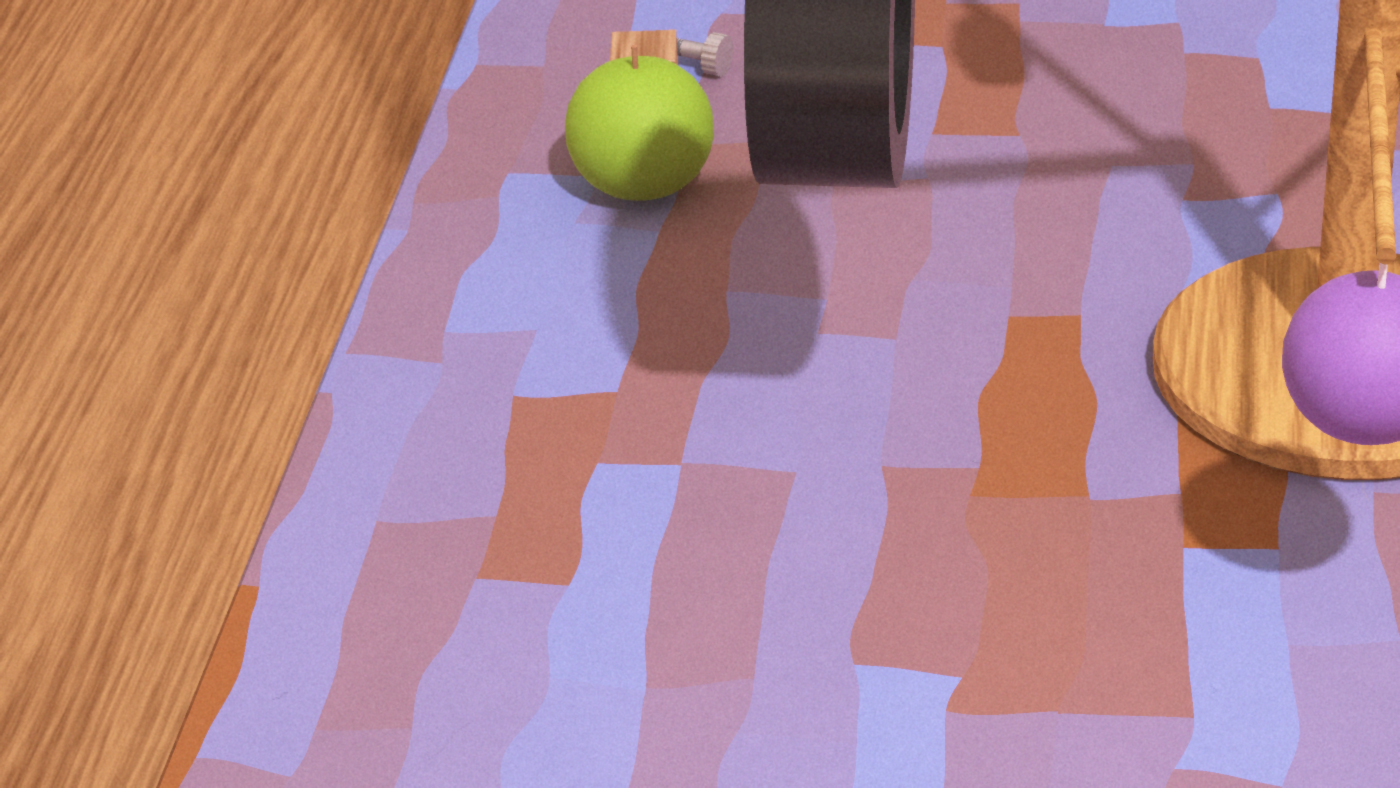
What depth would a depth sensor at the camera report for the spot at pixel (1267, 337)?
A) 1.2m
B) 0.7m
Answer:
A
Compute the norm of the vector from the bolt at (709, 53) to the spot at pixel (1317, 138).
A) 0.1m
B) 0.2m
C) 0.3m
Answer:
C
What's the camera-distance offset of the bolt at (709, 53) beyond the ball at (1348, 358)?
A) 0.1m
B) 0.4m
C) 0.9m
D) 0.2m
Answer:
B
